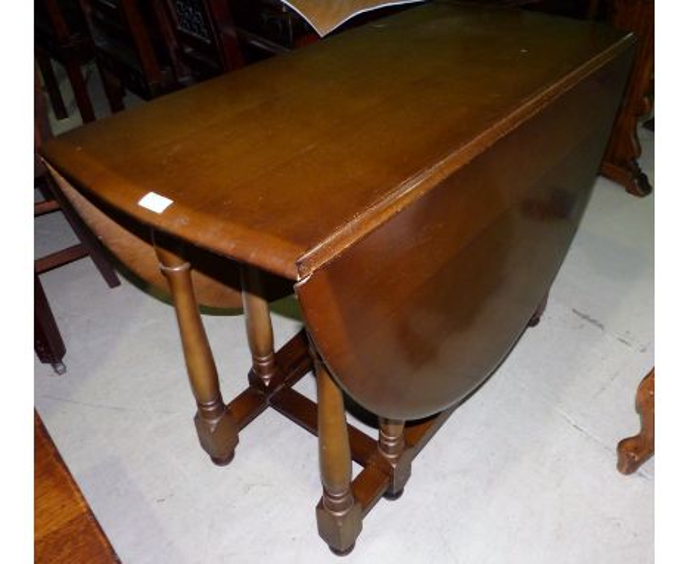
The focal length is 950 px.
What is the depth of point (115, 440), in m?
2.57
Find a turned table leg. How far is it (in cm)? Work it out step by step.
Position in the image: (199, 362)
Opposite edges: (170, 251), (224, 464)
Span in the image = sqrt((224 - 170)**2 + (464 - 251)**2) = 220 px
Physical span ~ 53.6 cm
Depth = focal length * physical span / span in the image = 950 * 53.6 / 220 = 231.5 cm
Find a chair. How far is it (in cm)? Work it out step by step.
Position in the image: (61, 257)
Opposite edges: (37, 77), (64, 372)
Span in the image = sqrt((64 - 37)**2 + (372 - 77)**2) = 296 px
Physical span ~ 85.5 cm
Depth = focal length * physical span / span in the image = 950 * 85.5 / 296 = 274.4 cm
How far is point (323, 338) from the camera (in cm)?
180.5
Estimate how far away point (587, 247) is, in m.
3.15
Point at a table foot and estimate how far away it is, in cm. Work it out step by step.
Position in the image: (628, 177)
Opposite edges: (603, 164), (650, 189)
Span in the image = sqrt((650 - 603)**2 + (189 - 164)**2) = 53 px
Physical span ~ 19.2 cm
Depth = focal length * physical span / span in the image = 950 * 19.2 / 53 = 344.2 cm
